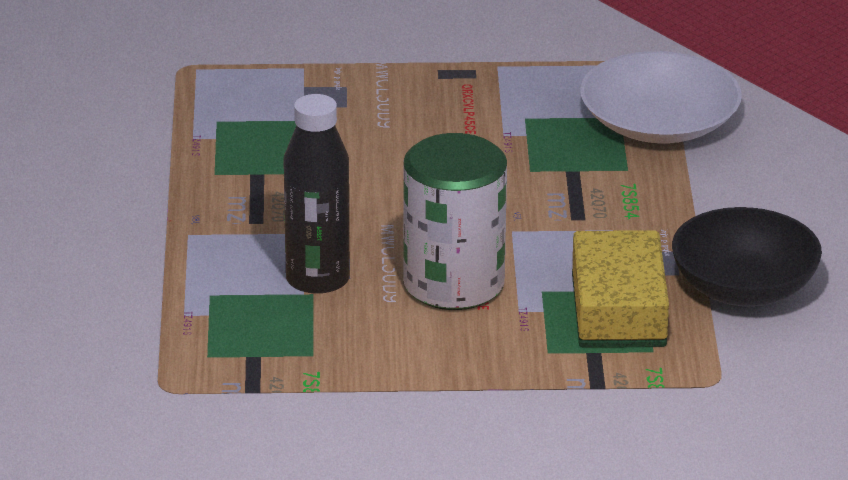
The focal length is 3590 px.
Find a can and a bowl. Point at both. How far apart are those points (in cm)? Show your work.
Can: at (454, 221), depth ≈ 254.7 cm
Bowl: at (746, 255), depth ≈ 264.6 cm
Gap across the image ≈ 21.8 cm
Depth gap = 264.6 - 254.7 = 9.9 cm
Distance = √(gap across the image² + depth gap²) = √(21.8² + 9.9²) = 23.9 cm
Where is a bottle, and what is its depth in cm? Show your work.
Location: (316, 199)
Opposite edges: (284, 194), (348, 193)
Size in pixels = √((348 - 284)² + (194 - 193)²) = 64 px
True size ≈ 4.6 cm
Depth = focal length × true size / size in pixels = 3590 × 4.6 / 64 = 258.0 cm
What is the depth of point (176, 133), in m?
2.795
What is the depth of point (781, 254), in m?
2.638
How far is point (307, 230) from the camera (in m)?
2.582
